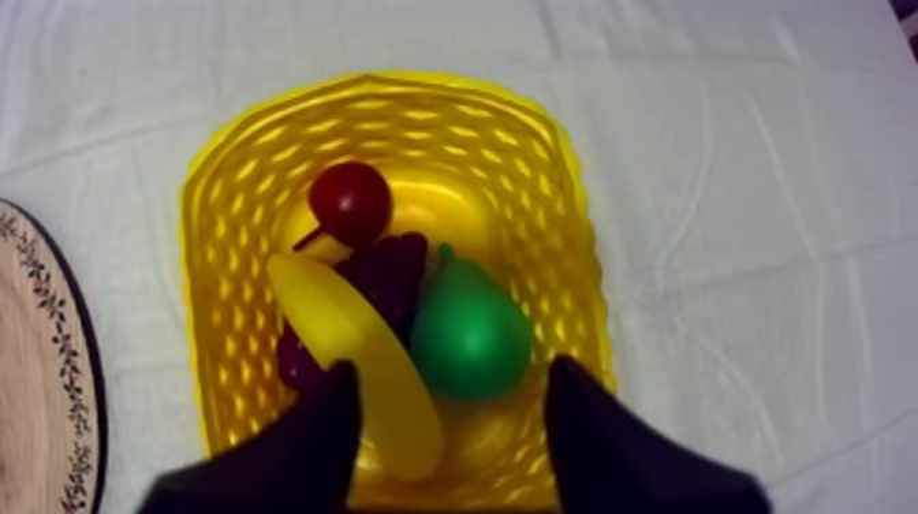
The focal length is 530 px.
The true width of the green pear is 6cm.
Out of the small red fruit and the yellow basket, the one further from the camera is the small red fruit.
